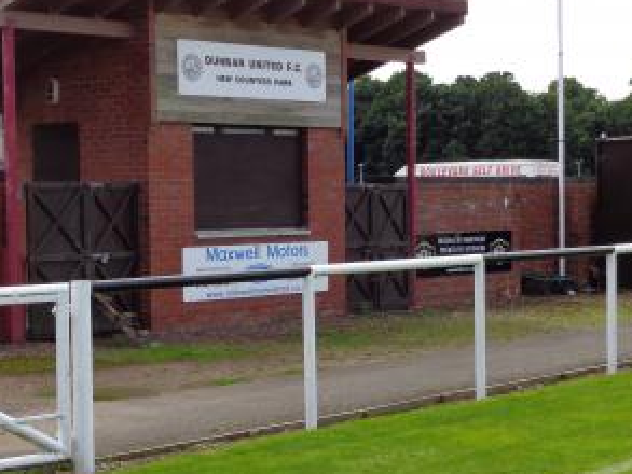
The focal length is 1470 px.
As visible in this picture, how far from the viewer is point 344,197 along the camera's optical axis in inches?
780

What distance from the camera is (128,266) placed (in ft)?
57.1

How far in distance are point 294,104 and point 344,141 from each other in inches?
42.5

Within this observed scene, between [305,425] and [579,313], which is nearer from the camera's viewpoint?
[305,425]

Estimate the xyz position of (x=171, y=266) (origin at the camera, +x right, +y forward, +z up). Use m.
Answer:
(-1.73, 17.58, -0.35)

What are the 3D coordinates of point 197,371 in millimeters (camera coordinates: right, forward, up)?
(-1125, 13903, -1278)

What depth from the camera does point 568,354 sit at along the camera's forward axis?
1427 cm

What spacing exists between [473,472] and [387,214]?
12521 mm

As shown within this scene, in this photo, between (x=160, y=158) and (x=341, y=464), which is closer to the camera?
(x=341, y=464)

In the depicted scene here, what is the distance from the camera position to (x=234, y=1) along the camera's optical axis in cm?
1778

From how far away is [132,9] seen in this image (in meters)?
17.4

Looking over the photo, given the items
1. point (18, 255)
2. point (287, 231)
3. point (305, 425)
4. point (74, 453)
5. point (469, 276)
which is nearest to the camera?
point (74, 453)

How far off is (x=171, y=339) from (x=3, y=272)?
204cm

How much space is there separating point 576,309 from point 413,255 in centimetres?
243

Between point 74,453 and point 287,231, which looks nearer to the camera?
point 74,453

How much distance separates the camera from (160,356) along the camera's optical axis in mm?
15133

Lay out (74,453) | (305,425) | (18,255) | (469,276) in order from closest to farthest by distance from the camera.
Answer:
1. (74,453)
2. (305,425)
3. (18,255)
4. (469,276)

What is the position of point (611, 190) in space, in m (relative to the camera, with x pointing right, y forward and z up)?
(5.05, 25.28, 0.79)

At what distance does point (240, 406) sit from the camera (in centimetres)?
1135

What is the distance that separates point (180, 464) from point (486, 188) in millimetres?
15392

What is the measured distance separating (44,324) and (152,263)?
1583 millimetres

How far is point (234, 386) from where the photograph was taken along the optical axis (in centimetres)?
1260

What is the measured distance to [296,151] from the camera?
19326 mm
